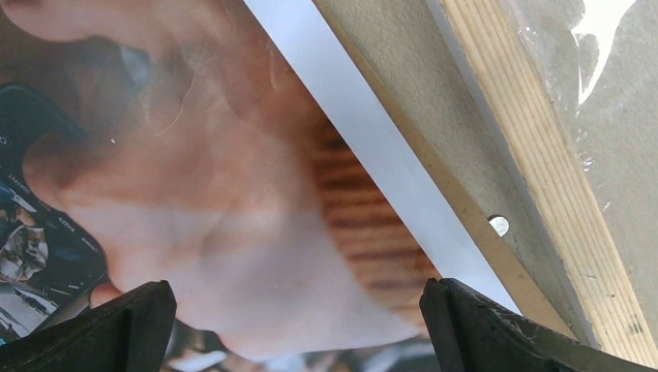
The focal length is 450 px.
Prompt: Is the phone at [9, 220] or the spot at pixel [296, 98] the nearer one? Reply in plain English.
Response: The spot at pixel [296, 98] is closer to the camera.

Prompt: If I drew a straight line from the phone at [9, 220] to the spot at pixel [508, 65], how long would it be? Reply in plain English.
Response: Approximately 7.0in.

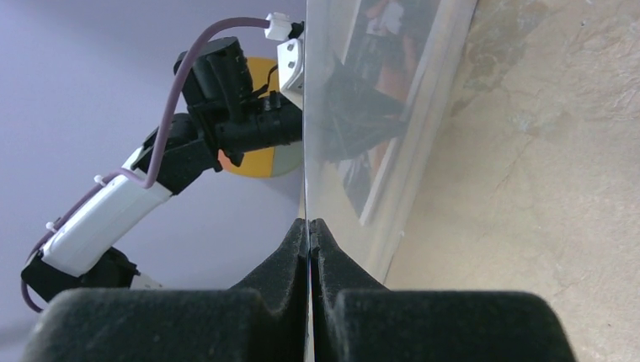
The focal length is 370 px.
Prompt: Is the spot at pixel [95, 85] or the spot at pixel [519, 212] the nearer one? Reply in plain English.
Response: The spot at pixel [519, 212] is closer to the camera.

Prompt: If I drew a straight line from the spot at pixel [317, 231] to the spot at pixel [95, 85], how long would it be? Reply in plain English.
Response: Approximately 32.3in.

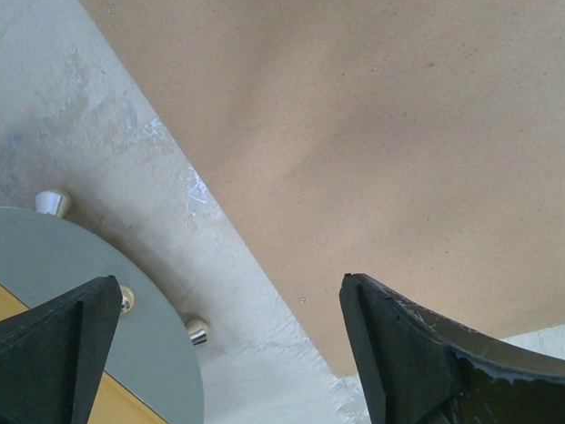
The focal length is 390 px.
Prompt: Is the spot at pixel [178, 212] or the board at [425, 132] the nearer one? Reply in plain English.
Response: The board at [425, 132] is closer to the camera.

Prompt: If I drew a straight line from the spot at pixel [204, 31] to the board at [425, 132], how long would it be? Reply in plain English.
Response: Approximately 5.5in.

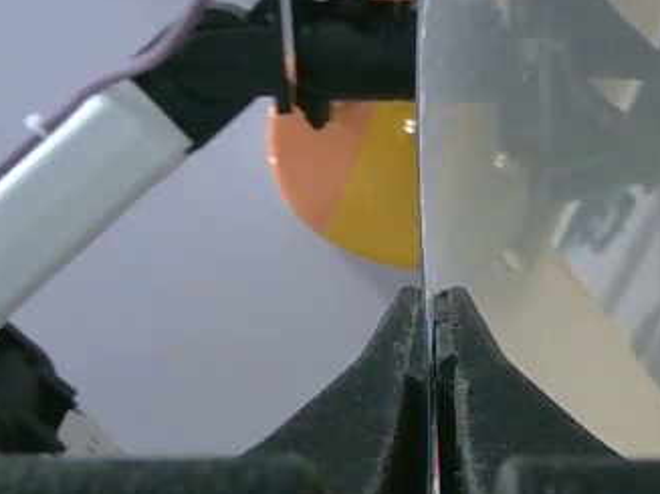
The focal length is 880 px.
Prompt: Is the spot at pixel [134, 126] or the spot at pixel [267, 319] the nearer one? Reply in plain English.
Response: The spot at pixel [134, 126] is closer to the camera.

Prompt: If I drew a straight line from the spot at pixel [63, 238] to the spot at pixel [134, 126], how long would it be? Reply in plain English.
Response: Approximately 2.9in.

